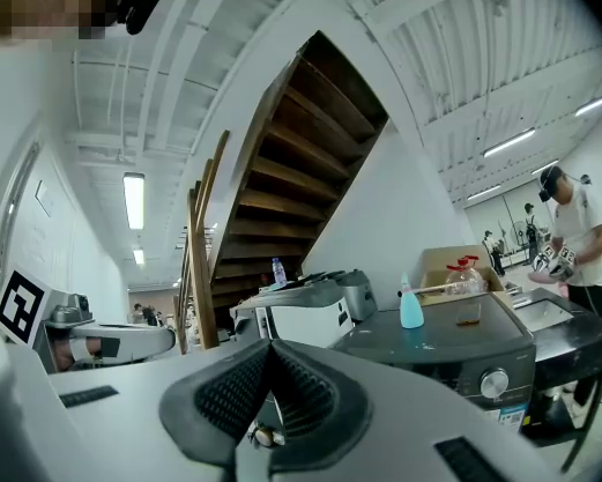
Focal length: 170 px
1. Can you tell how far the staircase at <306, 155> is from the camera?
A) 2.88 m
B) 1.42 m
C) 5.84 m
B
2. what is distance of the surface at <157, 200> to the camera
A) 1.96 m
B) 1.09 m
A
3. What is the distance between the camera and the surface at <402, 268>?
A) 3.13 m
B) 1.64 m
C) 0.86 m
B
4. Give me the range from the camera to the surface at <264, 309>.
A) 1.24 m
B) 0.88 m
B
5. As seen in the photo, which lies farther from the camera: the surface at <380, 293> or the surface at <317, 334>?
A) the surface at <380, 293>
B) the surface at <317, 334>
A
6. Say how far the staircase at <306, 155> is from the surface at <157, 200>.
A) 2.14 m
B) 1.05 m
A
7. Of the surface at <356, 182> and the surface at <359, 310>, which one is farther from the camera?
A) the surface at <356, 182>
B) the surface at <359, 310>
A
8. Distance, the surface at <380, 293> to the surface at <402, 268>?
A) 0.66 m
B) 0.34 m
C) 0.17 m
B
